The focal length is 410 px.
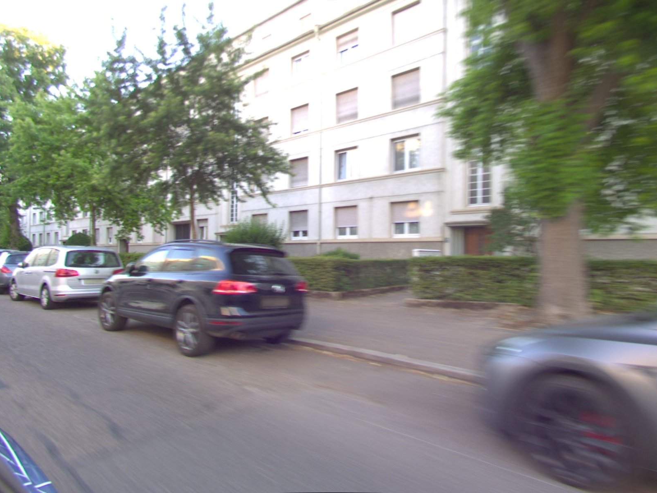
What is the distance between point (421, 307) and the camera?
10185mm

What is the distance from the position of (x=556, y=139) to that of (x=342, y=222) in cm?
1530

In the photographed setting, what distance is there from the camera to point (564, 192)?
22.4 ft

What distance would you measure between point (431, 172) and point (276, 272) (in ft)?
44.4

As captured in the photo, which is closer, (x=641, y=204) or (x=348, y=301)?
(x=641, y=204)

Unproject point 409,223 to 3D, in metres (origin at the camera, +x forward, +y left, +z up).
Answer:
(19.17, -3.80, 1.04)

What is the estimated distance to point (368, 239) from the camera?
20.3 meters

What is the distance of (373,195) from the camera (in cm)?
2025

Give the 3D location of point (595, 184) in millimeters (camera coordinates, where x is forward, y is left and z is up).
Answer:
(6765, -4455, 1006)

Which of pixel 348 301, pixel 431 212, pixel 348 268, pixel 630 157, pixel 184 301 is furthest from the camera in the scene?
pixel 431 212

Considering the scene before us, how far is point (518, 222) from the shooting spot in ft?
39.5

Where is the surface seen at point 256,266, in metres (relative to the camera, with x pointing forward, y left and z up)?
(6.09, 1.07, -0.28)

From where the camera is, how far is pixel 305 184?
23.8m

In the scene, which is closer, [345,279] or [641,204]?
[641,204]

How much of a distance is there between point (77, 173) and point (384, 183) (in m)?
15.0

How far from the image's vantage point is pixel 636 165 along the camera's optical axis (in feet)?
26.9

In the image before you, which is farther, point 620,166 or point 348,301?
point 348,301

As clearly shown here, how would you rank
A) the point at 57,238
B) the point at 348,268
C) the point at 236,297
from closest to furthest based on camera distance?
1. the point at 236,297
2. the point at 348,268
3. the point at 57,238

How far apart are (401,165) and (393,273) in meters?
6.86

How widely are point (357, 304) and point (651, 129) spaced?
759cm

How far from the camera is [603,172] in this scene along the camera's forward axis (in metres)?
6.73

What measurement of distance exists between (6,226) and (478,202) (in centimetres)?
3822

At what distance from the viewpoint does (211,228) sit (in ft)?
97.9
